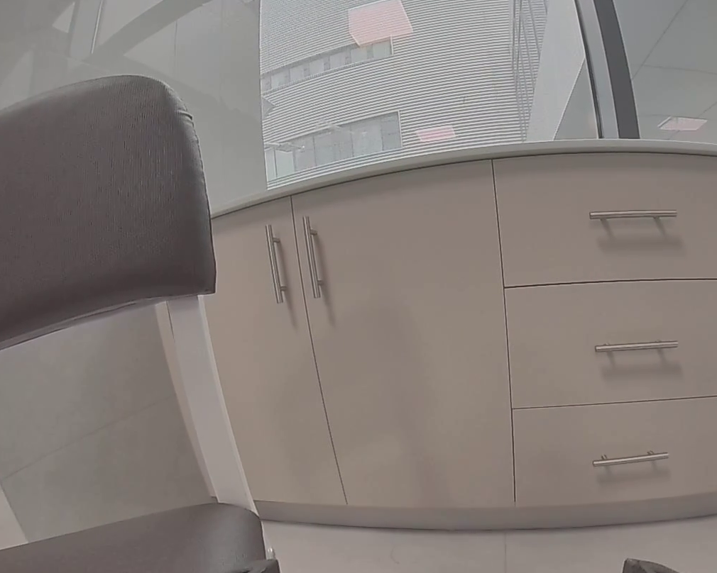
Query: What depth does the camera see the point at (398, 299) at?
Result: Approx. 66.8cm.
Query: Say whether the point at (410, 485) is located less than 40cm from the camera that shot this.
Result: Nope.
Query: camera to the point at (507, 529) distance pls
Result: Approx. 66.1cm.
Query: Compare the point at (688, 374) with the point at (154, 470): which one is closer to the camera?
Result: The point at (688, 374).
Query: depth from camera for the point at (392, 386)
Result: Approx. 68.1cm.
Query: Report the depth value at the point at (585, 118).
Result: Approx. 110.1cm.
